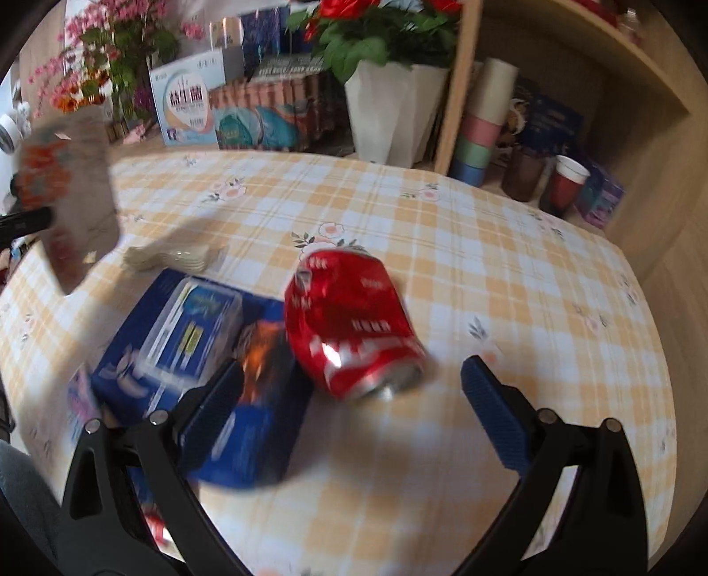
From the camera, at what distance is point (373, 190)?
0.340m

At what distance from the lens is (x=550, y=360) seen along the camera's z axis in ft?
0.639

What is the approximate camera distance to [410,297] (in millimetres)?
233

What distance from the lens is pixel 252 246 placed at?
10.33 inches

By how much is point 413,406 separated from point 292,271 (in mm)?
154

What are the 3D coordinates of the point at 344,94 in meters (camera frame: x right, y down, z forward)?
(-0.023, -0.430, 0.510)

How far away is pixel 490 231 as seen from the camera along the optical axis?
305 millimetres

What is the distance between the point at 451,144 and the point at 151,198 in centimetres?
46.7

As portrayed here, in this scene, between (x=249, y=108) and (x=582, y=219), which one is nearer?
(x=249, y=108)

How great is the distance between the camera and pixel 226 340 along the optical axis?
158 millimetres

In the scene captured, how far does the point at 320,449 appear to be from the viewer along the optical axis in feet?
0.495

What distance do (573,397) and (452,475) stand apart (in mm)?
138

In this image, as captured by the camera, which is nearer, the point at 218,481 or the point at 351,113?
the point at 218,481

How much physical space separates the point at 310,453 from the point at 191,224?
281mm

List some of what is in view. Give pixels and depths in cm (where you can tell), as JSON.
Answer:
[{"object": "crushed red aluminium drink can", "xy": [350, 324], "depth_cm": 15.8}, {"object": "clear plastic window", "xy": [195, 355]}]

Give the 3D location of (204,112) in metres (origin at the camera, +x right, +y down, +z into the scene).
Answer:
(-0.345, -0.395, 0.466)

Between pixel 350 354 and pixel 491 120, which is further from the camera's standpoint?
pixel 491 120

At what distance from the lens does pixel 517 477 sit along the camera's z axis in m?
0.133
